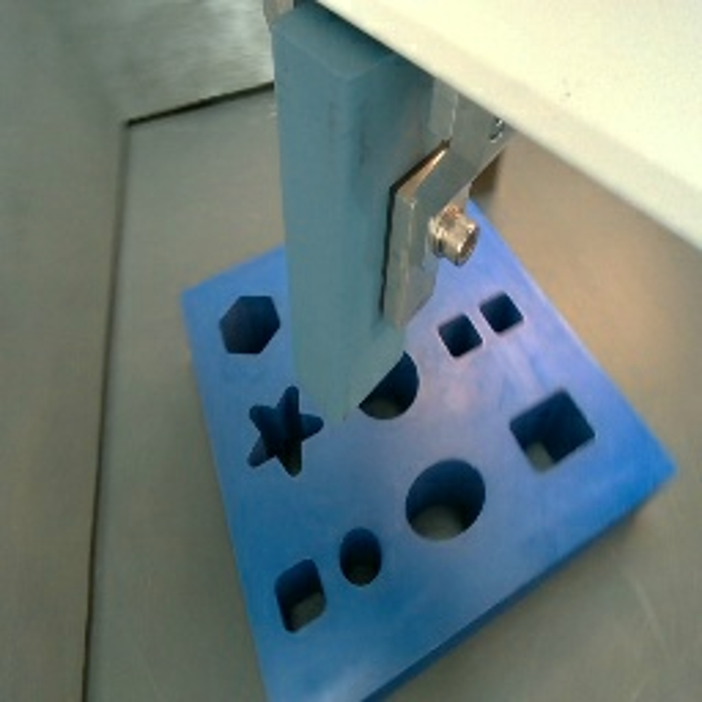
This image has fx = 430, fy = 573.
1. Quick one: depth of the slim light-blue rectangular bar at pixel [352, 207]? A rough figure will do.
About 108 mm from the camera.
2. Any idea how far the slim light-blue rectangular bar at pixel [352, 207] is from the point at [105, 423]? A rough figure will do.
About 292 mm.
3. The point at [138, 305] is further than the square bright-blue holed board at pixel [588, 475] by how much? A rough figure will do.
I'd say 149 mm.
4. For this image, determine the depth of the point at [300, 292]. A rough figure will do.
Maybe 138 mm.
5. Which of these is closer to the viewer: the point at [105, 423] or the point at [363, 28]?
The point at [363, 28], I think.
